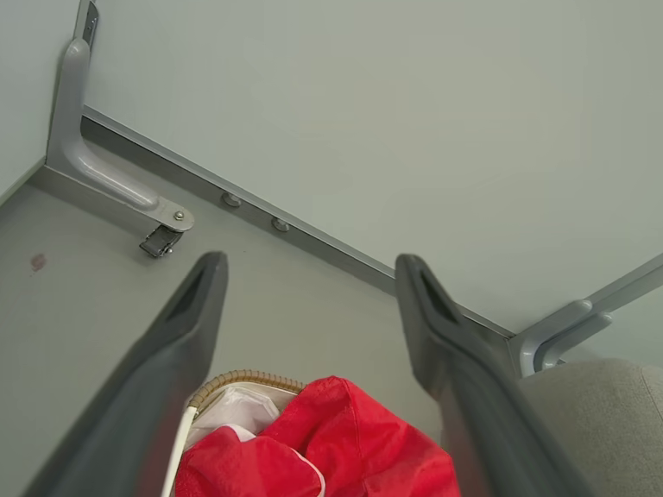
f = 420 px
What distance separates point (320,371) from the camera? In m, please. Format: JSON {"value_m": 0.671}
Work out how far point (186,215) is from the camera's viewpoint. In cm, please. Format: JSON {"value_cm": 60.7}
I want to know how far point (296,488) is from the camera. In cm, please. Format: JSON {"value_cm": 40.4}
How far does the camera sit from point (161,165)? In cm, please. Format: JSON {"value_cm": 71.5}
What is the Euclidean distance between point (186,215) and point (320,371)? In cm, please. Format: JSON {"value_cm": 32.0}
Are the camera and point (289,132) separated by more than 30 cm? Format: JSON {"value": true}
